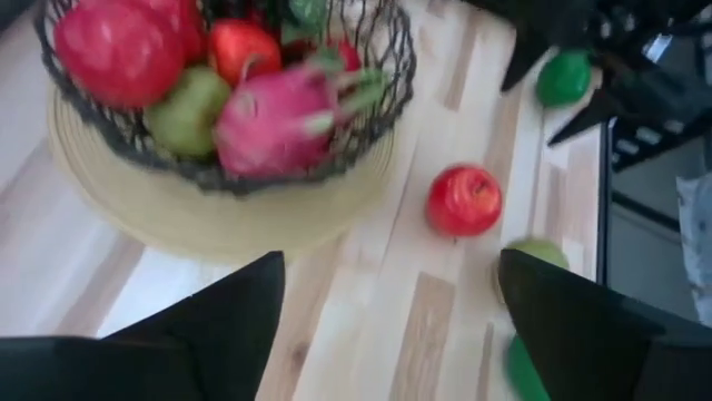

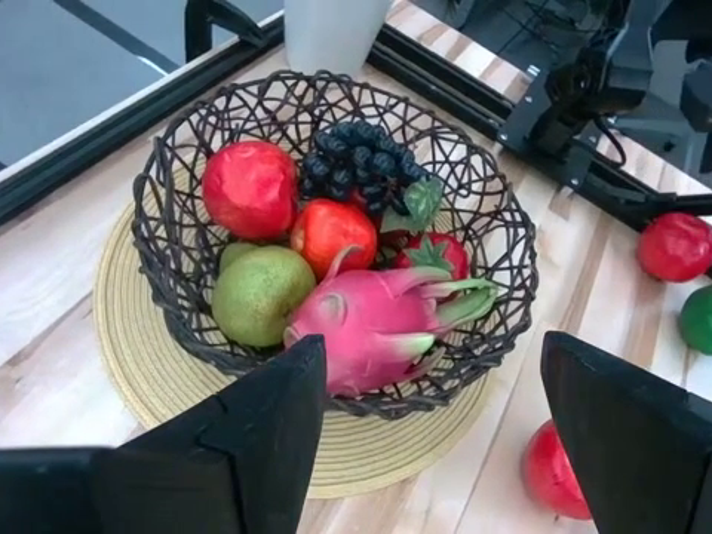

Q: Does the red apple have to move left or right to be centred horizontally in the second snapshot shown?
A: Right
